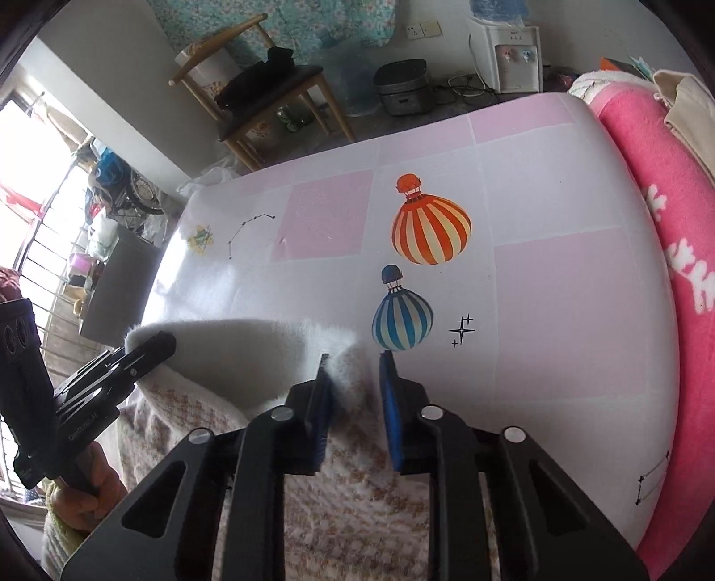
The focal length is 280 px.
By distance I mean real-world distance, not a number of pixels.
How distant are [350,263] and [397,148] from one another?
0.132 meters

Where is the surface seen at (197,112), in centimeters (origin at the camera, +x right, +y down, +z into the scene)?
(-83.5, -97.6, 104.1)

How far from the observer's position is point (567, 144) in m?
0.138

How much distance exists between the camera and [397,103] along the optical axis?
0.924 m

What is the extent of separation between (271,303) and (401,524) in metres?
0.196

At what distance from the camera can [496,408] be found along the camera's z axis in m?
0.130

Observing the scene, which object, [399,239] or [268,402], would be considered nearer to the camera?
[268,402]

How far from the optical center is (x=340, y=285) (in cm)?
21.0

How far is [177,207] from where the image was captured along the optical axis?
1323 millimetres

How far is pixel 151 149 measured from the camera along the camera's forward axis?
91.2cm

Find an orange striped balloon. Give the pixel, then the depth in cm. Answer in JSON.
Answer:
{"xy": [431, 233], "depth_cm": 19.1}

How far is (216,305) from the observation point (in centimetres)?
26.4

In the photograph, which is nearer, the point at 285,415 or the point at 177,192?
the point at 285,415

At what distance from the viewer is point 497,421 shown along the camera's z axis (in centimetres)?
12.7

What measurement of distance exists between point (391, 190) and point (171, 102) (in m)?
1.464

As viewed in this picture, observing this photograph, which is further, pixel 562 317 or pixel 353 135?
pixel 353 135

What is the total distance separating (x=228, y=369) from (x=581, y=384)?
0.715 feet

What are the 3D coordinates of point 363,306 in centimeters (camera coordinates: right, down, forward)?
(0.6, 0.8, 19.6)

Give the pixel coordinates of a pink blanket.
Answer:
(648, 188)
